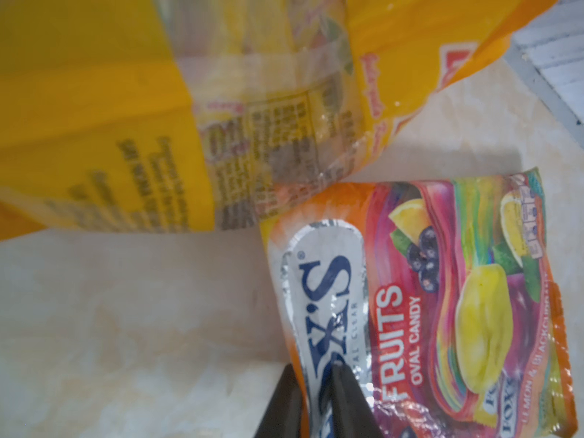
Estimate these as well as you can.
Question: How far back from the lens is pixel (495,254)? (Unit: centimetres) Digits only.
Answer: 10.9

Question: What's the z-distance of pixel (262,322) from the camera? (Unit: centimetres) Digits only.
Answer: 9.8

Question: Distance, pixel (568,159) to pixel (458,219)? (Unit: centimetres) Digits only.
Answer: 12.0

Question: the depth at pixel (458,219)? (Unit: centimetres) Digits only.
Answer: 10.3

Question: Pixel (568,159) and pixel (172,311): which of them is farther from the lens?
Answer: pixel (568,159)

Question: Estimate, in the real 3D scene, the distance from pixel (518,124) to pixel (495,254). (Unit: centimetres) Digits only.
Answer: 7.9

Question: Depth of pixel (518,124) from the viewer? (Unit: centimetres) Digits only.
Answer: 13.4

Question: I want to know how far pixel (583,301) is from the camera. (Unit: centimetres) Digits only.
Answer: 15.7

